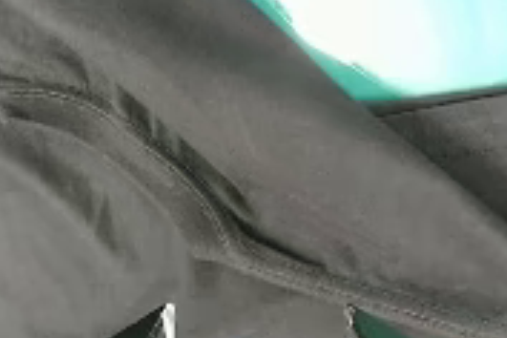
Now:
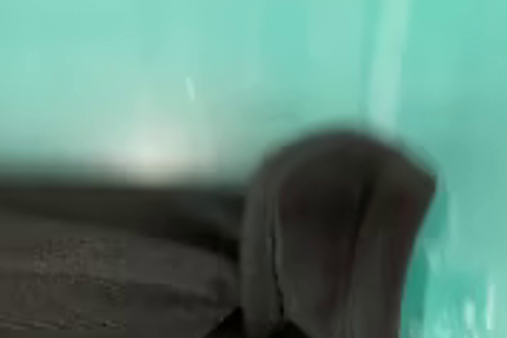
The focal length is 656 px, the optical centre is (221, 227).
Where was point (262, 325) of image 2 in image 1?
on the gripper
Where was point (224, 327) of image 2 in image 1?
on the gripper
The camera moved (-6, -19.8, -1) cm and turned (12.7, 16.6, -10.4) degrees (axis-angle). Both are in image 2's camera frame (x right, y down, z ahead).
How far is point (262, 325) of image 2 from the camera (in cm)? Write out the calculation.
Same point in image 1: it moves with the camera, so can't triangulate
Depth by eye ≈ 15.0 cm
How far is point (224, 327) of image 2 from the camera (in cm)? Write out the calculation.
Same point in image 1: it moves with the camera, so can't triangulate
Depth by eye ≈ 14.8 cm
